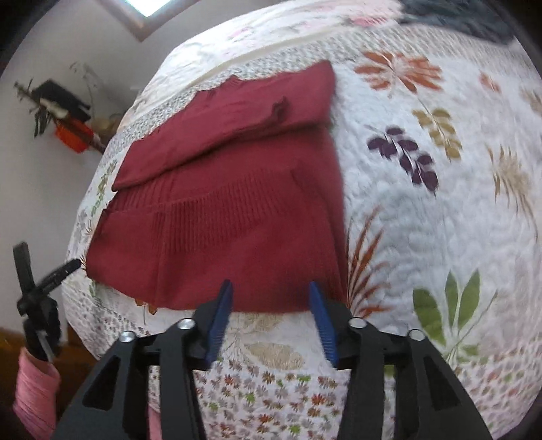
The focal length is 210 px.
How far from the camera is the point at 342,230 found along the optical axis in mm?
178

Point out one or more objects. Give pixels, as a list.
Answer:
- pink sleeve (34, 393)

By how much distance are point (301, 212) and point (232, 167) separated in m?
0.118

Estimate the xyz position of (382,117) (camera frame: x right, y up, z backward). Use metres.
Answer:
(0.133, 0.134, -0.194)

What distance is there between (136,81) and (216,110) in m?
2.345

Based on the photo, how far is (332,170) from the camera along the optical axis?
0.200 m

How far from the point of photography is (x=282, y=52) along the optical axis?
379 mm

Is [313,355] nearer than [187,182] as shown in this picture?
Yes

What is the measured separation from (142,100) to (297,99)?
0.885m

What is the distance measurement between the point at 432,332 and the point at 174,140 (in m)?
0.454

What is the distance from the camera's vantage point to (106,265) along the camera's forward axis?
0.303 m

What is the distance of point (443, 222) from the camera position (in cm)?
14.0

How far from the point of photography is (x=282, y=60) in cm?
36.3

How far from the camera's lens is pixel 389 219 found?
16.1 cm

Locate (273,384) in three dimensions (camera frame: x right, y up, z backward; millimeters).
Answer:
(2, -150, -161)

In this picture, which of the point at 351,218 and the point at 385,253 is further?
the point at 351,218

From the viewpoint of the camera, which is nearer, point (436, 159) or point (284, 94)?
point (436, 159)

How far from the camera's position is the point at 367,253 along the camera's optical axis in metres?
0.164
